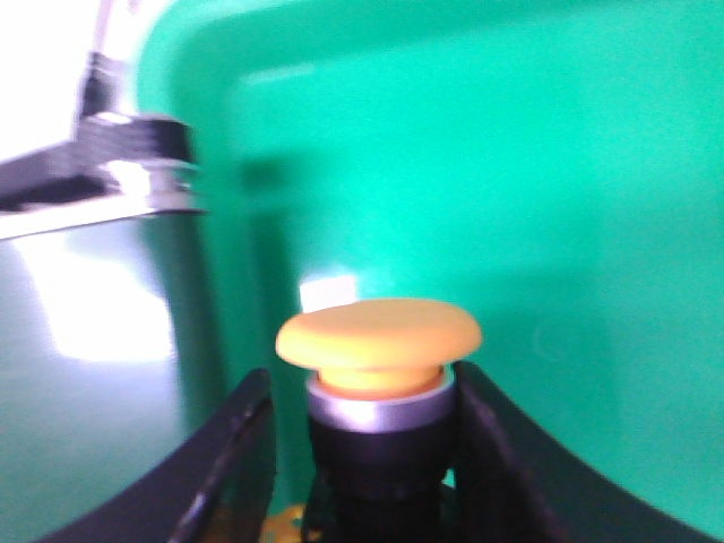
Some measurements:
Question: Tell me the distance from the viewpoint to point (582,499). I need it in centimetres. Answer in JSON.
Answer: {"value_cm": 7}

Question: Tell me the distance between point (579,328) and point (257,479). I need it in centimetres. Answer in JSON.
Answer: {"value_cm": 16}

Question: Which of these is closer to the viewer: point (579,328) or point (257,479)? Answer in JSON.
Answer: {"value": "point (257,479)"}

